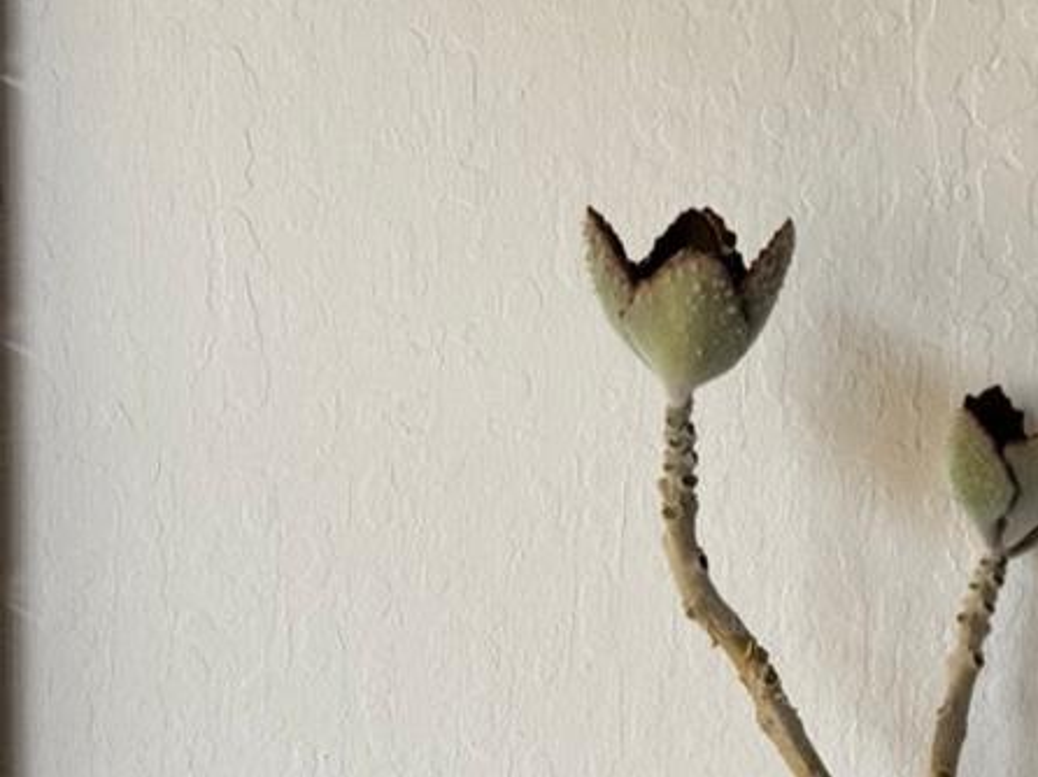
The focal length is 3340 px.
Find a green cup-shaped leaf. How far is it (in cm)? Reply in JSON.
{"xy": [687, 294], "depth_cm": 110.2}
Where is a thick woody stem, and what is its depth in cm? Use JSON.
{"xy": [738, 633], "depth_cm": 113.7}
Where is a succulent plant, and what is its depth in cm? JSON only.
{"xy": [983, 468], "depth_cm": 114.8}
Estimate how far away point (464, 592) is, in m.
1.20
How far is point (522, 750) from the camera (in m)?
1.20
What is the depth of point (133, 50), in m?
1.20
